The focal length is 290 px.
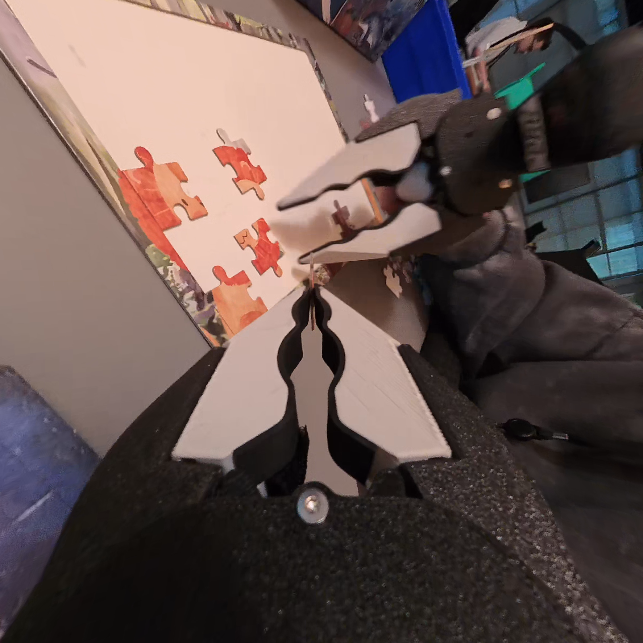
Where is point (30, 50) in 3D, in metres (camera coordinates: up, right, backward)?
(0.114, -0.123, -0.119)

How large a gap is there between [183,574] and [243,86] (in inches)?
11.05

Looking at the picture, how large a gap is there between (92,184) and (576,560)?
0.458 metres

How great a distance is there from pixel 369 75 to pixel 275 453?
0.565 m

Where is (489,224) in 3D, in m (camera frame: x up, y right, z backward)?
(0.094, 0.162, -0.285)

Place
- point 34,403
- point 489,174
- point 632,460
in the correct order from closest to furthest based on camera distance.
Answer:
point 34,403 → point 489,174 → point 632,460

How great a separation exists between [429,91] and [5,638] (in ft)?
2.266

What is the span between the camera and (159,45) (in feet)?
0.551

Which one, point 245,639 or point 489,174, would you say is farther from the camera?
point 489,174

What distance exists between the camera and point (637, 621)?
230mm

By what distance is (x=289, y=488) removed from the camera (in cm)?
18.0

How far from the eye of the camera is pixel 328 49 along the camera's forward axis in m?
0.352

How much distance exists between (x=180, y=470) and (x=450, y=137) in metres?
0.225

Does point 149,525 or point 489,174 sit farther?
point 489,174

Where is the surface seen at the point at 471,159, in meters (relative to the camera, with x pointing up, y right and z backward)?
(0.106, 0.098, -0.192)

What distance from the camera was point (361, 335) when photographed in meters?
0.100

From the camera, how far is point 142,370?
0.430 feet

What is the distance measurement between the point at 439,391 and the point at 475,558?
39 mm

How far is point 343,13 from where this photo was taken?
35.8 centimetres

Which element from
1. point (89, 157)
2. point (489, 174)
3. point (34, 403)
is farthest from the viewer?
point (489, 174)

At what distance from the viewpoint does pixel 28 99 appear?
116mm

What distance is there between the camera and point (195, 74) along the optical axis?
185 mm

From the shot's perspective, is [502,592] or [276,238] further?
[276,238]
